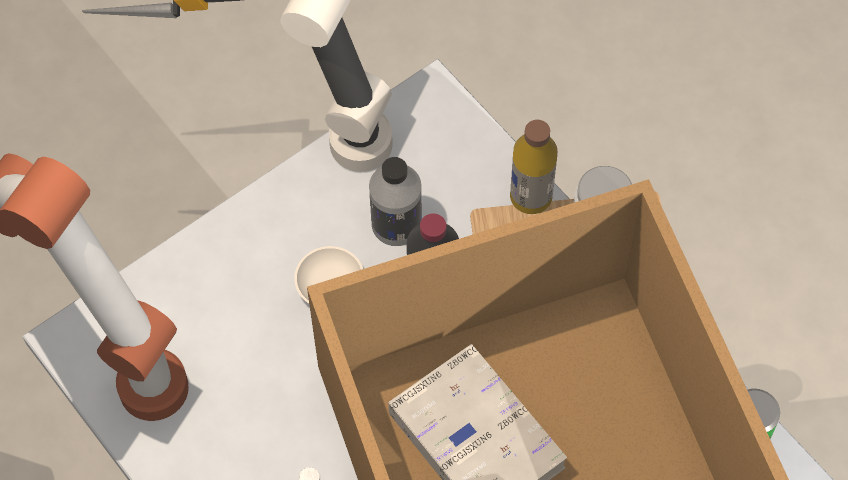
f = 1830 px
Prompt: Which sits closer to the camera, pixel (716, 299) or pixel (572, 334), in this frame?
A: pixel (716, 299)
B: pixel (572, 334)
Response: B

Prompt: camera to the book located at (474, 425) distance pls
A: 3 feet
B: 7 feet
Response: B

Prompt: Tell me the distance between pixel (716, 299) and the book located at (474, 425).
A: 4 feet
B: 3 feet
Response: A

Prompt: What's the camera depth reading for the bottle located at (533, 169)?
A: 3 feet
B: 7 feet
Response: B

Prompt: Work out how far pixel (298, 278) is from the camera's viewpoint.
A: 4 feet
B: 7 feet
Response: B

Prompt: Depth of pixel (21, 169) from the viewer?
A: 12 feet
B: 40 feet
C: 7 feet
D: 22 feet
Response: C

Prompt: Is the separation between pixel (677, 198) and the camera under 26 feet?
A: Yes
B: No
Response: A

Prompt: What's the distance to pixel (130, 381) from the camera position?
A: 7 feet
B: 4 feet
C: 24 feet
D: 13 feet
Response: A

